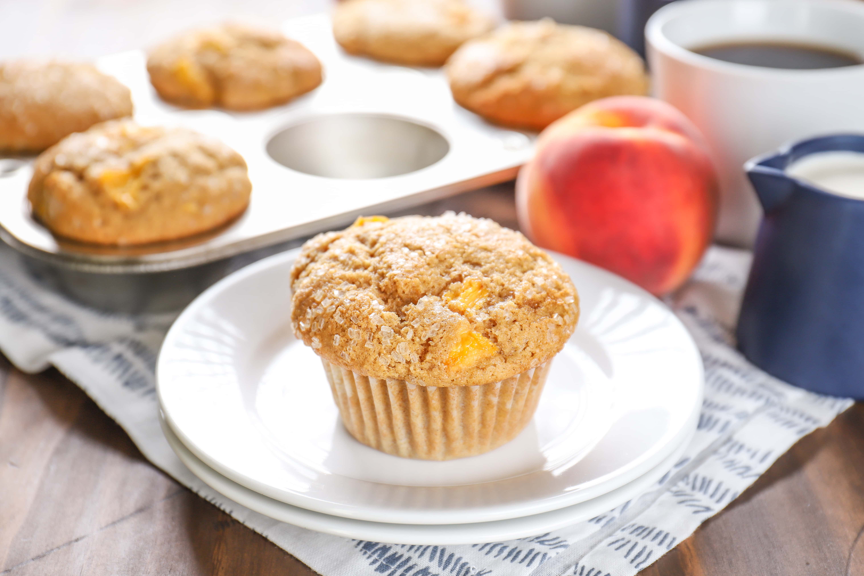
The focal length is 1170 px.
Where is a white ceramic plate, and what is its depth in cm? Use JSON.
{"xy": [346, 477], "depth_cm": 32.9}
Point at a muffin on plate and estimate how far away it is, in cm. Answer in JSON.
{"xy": [431, 329], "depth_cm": 32.1}
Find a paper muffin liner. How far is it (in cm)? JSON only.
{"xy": [434, 412], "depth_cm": 33.8}
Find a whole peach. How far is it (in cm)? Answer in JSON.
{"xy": [622, 191], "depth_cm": 42.4}
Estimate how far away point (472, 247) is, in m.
0.346
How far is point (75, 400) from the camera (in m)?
0.383
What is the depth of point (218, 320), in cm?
38.1
